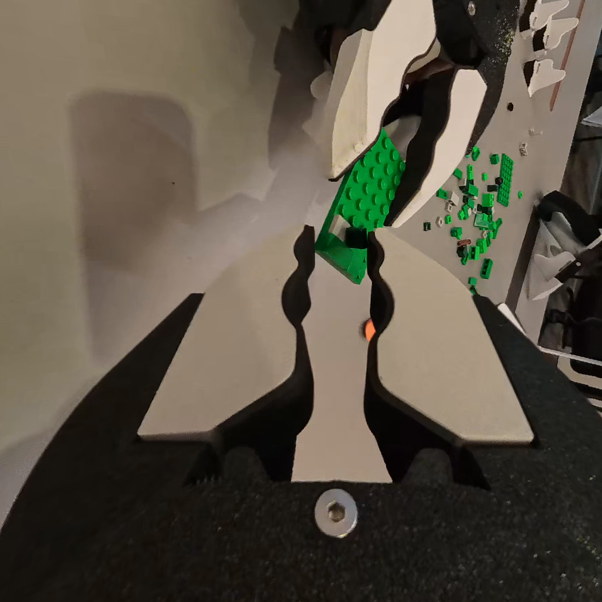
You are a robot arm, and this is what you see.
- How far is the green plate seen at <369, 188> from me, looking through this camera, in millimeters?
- 147 millimeters
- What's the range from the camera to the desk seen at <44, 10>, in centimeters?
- 14.5 centimeters
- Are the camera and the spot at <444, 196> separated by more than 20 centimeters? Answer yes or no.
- yes
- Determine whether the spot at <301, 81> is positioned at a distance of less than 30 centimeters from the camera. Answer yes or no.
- yes
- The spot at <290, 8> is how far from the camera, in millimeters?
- 211 millimeters
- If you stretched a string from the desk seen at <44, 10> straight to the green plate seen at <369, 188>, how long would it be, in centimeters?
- 14.6 centimeters
